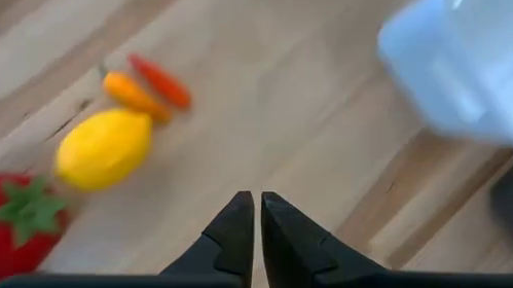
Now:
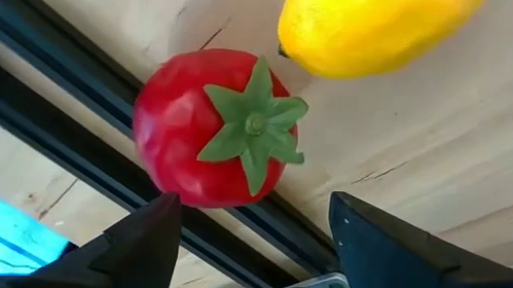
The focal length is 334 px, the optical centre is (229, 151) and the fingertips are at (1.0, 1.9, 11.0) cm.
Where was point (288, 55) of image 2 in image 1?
[57, 175]
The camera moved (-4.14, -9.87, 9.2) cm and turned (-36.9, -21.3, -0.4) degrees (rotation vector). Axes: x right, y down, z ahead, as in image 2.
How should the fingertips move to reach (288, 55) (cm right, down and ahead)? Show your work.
Same point in image 1: (57, 175)
Lens distortion: small
Corrected for the turn = (57, 175) rotated by (36.9, 21.3, 0.4) degrees = (182, -56)
Shift in y = -56 - 55 = -111 px
Pixels from centre = -56 - 151 = -207 px
Depth = (focal length * move down - pixels from centre * move ahead) / shift = (334 * (-9.87) - (-207) * 9.2) / (-111) = (-3296.58 - (-1904.4)) / (-111) = -1392.18 / (-111) = 12.5 cm
Right of the camera = (x - centre x) * depth / focal length = (288 - 229) * 12.5 / 334 = 2.2 cm
Down from the camera = (y - centre y) * depth / focal length = (55 - 151) * 12.5 / 334 = -3.6 cm
Offset = (right, down, depth) - fingertips = (2.2, -3.6, 12.5) - (1.0, 1.9, 11.0) = (1.2, -5.5, 1.5) cm
If I closed now, would that point be between the fingertips? no
